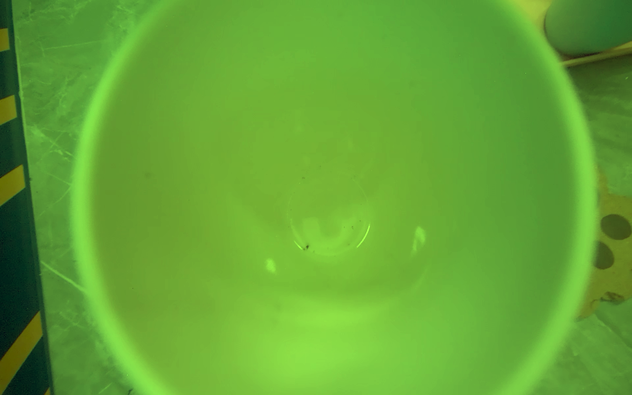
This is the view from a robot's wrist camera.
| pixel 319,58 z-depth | 2.9 inches |
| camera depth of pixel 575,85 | 7.9 inches |
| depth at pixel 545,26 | 7.9 inches |
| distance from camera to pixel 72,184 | 8.6 inches |
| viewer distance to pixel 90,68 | 8.8 inches |
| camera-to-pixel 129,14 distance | 8.8 inches |
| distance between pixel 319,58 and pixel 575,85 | 10.5 inches |
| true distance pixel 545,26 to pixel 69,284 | 19.7 inches |
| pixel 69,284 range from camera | 8.4 inches |
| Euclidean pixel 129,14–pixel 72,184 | 6.6 inches |
